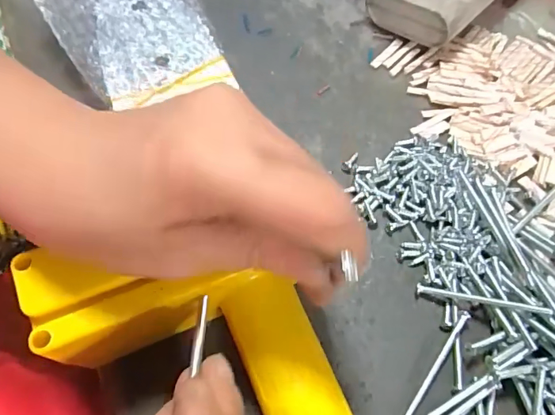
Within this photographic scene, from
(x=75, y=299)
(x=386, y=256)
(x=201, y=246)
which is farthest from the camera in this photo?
(x=386, y=256)

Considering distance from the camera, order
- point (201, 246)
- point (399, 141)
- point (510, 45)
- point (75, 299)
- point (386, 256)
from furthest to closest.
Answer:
point (510, 45) → point (399, 141) → point (386, 256) → point (75, 299) → point (201, 246)

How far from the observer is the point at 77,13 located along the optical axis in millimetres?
274

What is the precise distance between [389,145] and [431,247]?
6.8 cm

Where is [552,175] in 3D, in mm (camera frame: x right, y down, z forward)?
(157, -19, 254)

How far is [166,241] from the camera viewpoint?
15.0cm

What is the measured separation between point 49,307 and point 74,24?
173 mm

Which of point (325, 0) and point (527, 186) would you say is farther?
point (325, 0)

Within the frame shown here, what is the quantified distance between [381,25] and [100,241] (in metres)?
0.245

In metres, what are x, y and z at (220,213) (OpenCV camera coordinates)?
(-0.017, 0.002, 0.138)

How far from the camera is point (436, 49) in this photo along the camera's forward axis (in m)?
0.296

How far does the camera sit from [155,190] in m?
0.136

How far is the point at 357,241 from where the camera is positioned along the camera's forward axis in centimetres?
13.5

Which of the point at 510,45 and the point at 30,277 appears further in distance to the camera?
the point at 510,45

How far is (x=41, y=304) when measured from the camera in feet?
0.590

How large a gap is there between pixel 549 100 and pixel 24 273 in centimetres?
29.6

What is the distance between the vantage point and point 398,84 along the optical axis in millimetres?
294

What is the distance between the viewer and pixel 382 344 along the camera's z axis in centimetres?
22.0

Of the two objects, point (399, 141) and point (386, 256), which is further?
point (399, 141)

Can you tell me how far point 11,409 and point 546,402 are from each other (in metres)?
0.310

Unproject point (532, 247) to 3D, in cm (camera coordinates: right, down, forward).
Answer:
(13.4, 2.1, 23.4)

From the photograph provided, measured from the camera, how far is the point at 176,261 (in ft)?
0.508

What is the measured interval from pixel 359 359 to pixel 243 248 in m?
0.102
